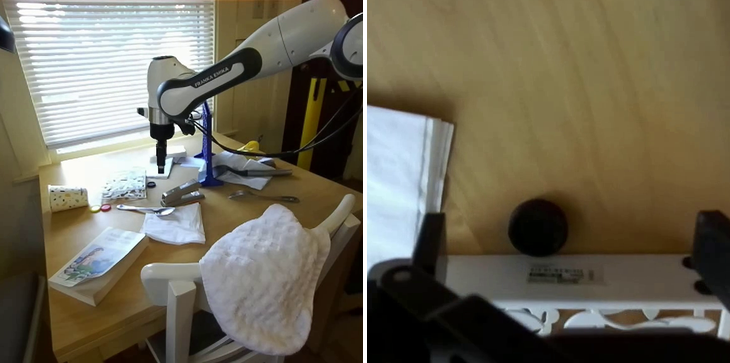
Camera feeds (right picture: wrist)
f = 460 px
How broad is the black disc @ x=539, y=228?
3.1 centimetres

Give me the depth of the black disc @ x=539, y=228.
23.5 centimetres

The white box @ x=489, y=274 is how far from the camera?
24.1 centimetres

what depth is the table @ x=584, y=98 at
21.1 centimetres

